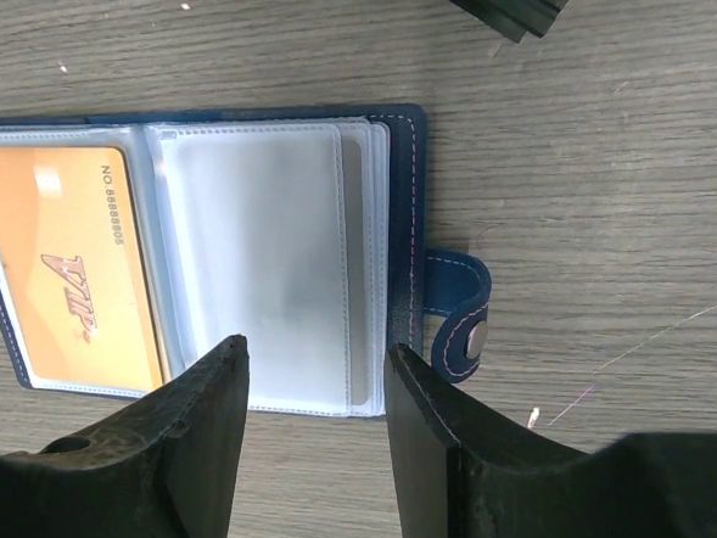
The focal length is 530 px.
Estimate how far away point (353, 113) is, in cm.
14.8
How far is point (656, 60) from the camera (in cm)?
12.8
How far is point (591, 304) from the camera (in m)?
0.155
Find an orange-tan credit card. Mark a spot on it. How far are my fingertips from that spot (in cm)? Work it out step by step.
Where the fingertips would meet: at (314, 353), depth ≈ 14.9 cm
Orange-tan credit card: at (55, 189), depth ≈ 16.4 cm
Forward = object depth - fingertip depth = 16.4 - 14.9 = 1.5 cm
Right of the fingertips ≈ -8.2 cm
Down from the fingertips ≈ -5.0 cm
Total distance = √(forward² + right² + down²) = √(1.5² + (-8.2)² + (-5.0)²) = 9.7 cm
